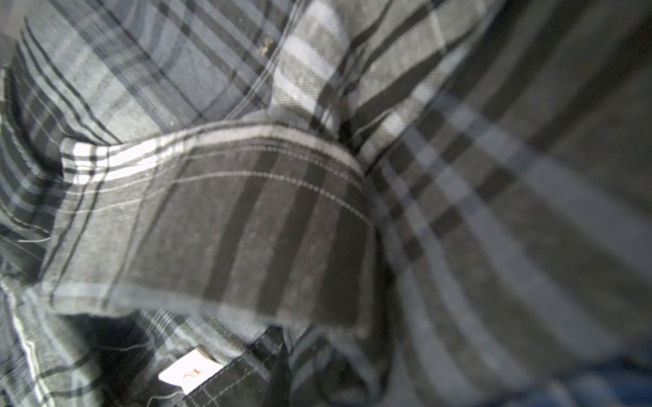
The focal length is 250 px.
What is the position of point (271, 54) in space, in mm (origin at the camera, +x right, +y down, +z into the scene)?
(-20, -50, 88)

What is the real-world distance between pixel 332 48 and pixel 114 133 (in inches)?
3.77

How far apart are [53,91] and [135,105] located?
5.0cm

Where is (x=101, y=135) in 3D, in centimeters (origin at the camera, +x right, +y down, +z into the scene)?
(-9.8, -2.8, 10.1)

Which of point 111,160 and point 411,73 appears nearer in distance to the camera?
point 411,73

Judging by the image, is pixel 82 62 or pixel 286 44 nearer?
pixel 286 44

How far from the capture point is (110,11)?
10.3 cm

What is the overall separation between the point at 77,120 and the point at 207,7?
0.08 m

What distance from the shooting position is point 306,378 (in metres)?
0.07

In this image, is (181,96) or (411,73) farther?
(181,96)

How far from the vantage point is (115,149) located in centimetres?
9.8

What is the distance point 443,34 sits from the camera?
0.07m

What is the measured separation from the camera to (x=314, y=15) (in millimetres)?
76

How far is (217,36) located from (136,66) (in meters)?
0.04

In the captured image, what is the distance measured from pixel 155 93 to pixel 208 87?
2.5 centimetres

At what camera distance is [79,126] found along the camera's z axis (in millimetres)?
104

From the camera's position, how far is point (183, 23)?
9.4 centimetres

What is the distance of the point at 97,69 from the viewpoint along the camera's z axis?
0.334ft

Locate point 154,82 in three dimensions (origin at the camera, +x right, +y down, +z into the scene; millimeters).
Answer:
(-71, -47, 98)

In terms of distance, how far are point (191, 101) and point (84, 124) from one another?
5.5 centimetres

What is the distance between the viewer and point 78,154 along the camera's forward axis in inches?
4.00
